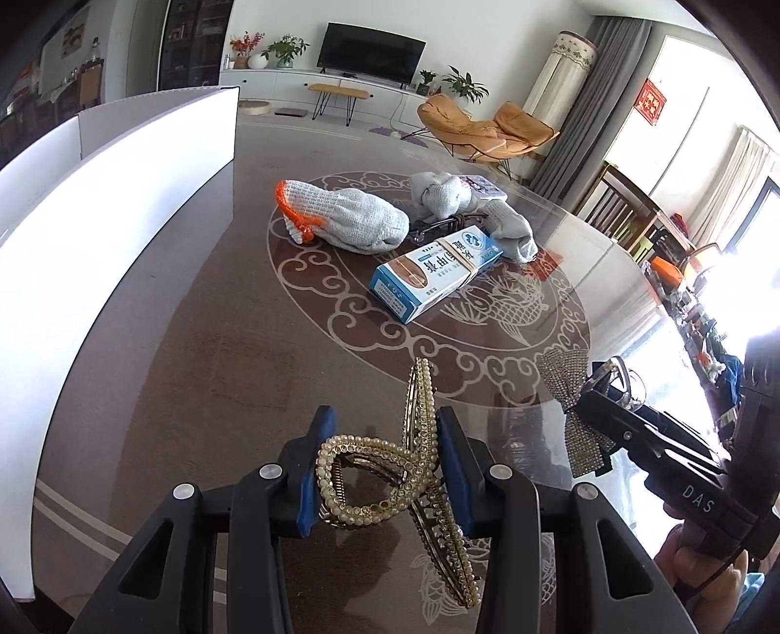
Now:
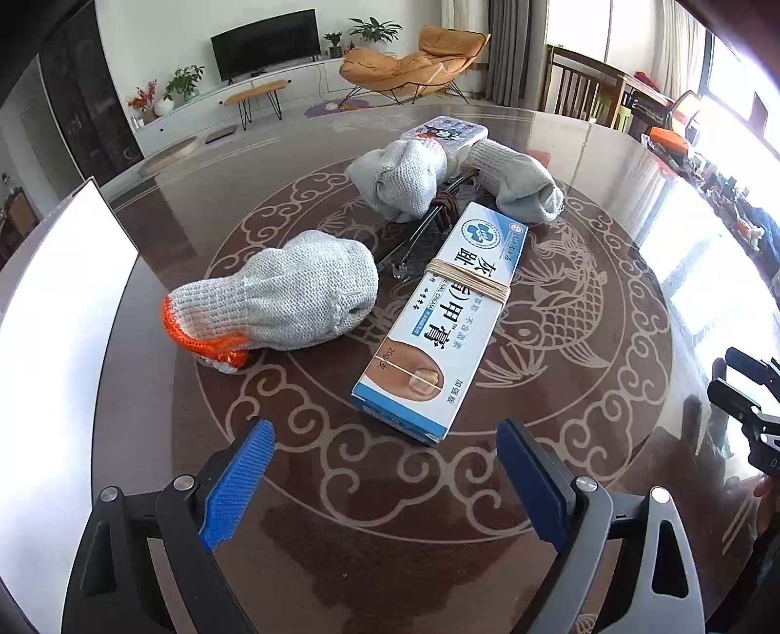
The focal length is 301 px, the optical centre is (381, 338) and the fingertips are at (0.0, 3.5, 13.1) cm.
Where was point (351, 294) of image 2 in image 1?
[393, 229]
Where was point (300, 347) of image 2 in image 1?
[346, 248]
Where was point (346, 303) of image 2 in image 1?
[388, 233]
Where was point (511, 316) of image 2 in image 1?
[473, 292]
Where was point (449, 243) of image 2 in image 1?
[452, 235]
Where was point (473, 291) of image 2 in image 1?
[456, 260]
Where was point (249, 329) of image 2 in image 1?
[327, 221]
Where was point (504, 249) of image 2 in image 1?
[483, 253]
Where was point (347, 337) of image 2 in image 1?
[373, 257]
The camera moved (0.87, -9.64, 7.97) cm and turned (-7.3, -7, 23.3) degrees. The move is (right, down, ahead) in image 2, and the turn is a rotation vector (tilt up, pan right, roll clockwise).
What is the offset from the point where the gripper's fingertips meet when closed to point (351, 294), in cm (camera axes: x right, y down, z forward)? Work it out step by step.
Same point in image 1: (393, 229)
Lens distortion: small
Without the rotation = (393, 229) rotated by (7.3, 7, -23.3) degrees = (376, 181)
Shift in y = 181 - 294 = -113 px
Pixels from centre = 181 - 338 = -157 px
Depth = (focal length × move down - pixels from centre × move ahead) / shift = (301 × (-9.64) - (-157) × 7.97) / (-113) = (-2901.64 - (-1251.29)) / (-113) = -1650.35 / (-113) = 14.6 cm
Right of the camera = (x - centre x) × depth / focal length = (351 - 381) × 14.6 / 301 = -1.5 cm
Down from the camera = (y - centre y) × depth / focal length = (294 - 338) × 14.6 / 301 = -2.1 cm
Offset = (right, down, depth) - fingertips = (-1.5, -2.1, 14.6) - (0.0, 3.5, 13.1) = (-1.5, -5.6, 1.5) cm
Between the fingers? no
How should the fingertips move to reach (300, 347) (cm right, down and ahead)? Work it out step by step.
Same point in image 1: (346, 248)
Lens distortion: small
Without the rotation = (346, 248) rotated by (7.3, 7, -23.3) degrees = (340, 222)
Shift in y = 222 - 347 = -125 px
Pixels from centre = 222 - 338 = -116 px
Depth = (focal length × move down - pixels from centre × move ahead) / shift = (301 × (-9.64) - (-116) × 7.97) / (-125) = (-2901.64 - (-924.52)) / (-125) = -1977.12 / (-125) = 15.8 cm
Right of the camera ≈ -4.4 cm
Down from the camera ≈ 0.5 cm
Offset = (right, down, depth) - fingertips = (-4.4, 0.5, 15.8) - (0.0, 3.5, 13.1) = (-4.4, -3.0, 2.7) cm
Between the fingers? no
